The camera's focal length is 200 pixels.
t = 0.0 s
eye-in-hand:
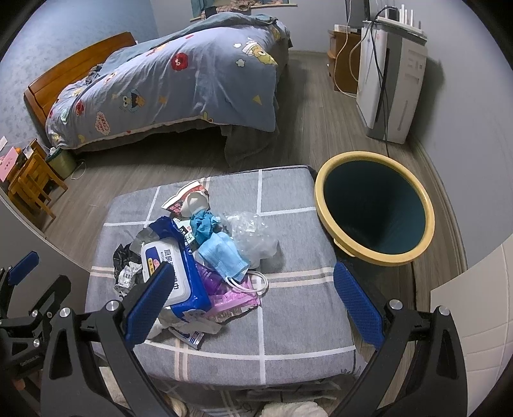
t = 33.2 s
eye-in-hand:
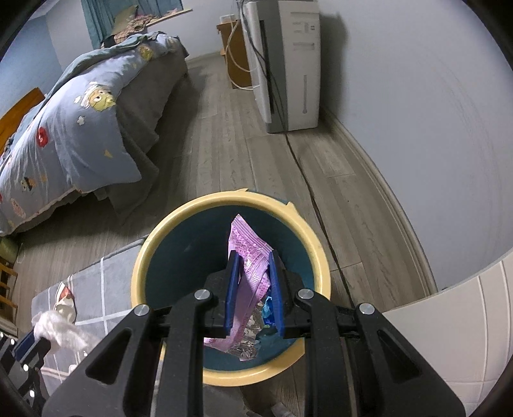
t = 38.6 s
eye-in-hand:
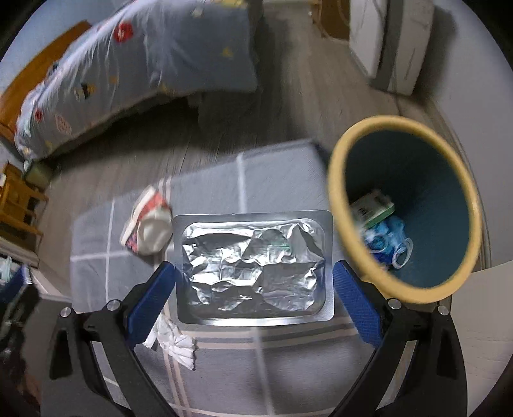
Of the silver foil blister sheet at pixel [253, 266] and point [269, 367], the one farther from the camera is point [269, 367].
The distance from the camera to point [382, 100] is 57.7 cm.
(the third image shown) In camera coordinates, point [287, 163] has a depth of 26.4 cm.
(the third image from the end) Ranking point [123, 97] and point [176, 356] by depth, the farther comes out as point [123, 97].
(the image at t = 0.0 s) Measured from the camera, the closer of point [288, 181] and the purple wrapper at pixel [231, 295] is the purple wrapper at pixel [231, 295].
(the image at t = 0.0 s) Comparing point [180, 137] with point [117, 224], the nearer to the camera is point [117, 224].
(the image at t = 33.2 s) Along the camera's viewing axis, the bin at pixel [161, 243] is 26.9 cm out.
